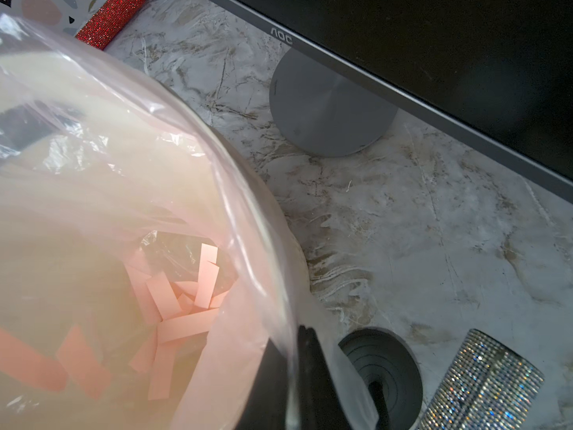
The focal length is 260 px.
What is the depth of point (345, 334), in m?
0.350
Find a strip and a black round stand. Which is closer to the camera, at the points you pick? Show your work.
Strip: pixel (161, 291), depth: about 29.1 cm
Black round stand: pixel (332, 118), depth: about 39.6 cm
Compare the depths: 29.1 < 39.6
Closer: strip
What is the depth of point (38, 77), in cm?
12.8
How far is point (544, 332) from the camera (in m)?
0.314
